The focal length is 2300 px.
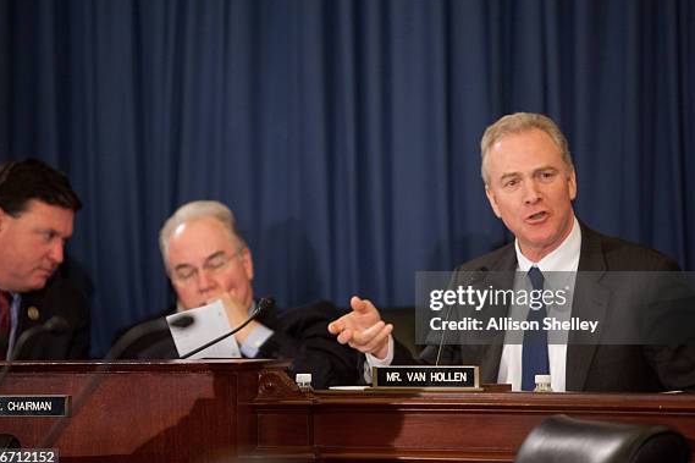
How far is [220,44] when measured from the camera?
914cm

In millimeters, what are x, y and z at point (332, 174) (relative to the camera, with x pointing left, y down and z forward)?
(57, -223, 8920)

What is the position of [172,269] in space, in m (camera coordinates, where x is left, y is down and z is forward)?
(0.64, 0.14, 8.48)

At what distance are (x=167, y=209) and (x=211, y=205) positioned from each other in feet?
1.99

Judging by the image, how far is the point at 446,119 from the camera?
28.2 ft

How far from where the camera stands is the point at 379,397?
5.12 metres

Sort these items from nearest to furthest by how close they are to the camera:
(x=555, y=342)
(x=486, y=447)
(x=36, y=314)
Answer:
(x=486, y=447) < (x=555, y=342) < (x=36, y=314)

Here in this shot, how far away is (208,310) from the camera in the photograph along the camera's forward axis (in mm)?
6035

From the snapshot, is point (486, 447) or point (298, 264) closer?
point (486, 447)

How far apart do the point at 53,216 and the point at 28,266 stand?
0.80ft

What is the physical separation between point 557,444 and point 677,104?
4646 millimetres

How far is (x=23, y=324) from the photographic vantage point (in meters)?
7.79

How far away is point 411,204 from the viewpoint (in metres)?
8.68

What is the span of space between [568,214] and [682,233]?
1.53m

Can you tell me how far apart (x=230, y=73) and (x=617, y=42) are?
159 centimetres

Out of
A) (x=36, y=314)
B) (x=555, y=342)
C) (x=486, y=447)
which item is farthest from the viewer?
(x=36, y=314)

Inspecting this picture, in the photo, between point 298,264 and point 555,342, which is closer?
point 555,342

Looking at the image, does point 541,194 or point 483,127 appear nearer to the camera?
point 541,194

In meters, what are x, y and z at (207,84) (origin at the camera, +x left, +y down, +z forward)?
(0.56, -0.58, 9.16)

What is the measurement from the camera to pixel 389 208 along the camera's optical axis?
8.81 metres

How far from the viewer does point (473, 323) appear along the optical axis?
644cm

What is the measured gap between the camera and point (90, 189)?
9.29 meters

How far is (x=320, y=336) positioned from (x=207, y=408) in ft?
9.39
